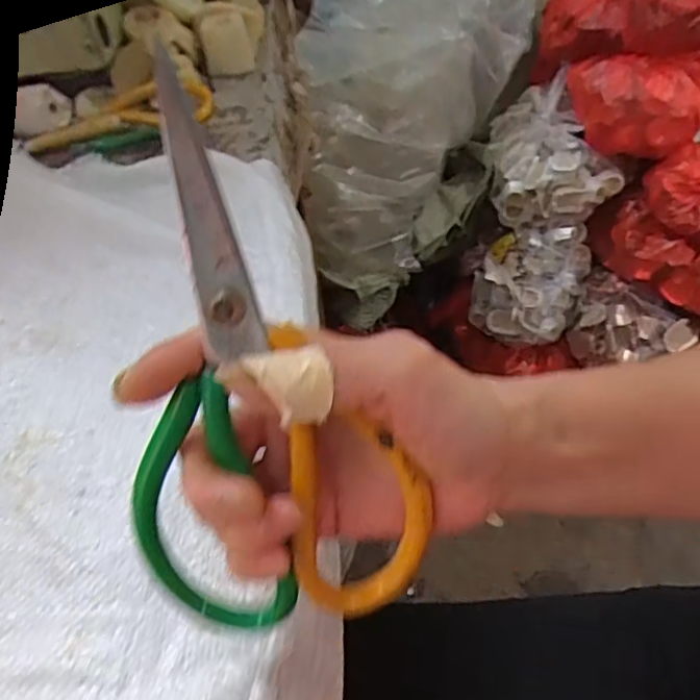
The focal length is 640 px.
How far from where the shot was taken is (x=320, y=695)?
27.8 cm

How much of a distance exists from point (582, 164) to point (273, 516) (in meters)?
0.940

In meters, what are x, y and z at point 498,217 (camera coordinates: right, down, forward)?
(0.253, -0.226, 1.090)

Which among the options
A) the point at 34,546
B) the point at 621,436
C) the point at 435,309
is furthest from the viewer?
the point at 435,309

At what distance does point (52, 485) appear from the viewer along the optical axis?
312 millimetres

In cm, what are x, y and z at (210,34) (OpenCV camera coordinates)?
(-11.8, -26.8, 54.4)

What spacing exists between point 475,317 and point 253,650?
906 millimetres

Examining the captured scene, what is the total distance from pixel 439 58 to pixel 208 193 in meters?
0.837

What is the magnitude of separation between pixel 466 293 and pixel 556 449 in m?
0.988

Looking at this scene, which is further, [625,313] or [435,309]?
[435,309]

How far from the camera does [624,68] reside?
3.108ft

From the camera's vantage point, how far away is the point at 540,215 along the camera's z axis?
3.392 ft

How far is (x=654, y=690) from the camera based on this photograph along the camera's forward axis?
36.6 centimetres

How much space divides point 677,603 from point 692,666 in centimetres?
5.0

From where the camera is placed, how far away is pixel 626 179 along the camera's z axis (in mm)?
1033

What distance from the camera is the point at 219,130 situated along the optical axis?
19.88 inches

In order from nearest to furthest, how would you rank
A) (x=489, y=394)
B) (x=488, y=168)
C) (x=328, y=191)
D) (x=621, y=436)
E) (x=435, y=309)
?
(x=489, y=394) < (x=621, y=436) < (x=328, y=191) < (x=488, y=168) < (x=435, y=309)

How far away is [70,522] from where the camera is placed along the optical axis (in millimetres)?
297

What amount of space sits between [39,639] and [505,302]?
2.990ft

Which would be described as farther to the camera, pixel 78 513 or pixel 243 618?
pixel 78 513

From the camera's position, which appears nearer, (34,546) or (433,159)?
(34,546)

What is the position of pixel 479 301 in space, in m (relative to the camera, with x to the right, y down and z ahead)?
(0.220, -0.082, 1.085)

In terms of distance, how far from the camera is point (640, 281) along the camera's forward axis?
3.304 feet
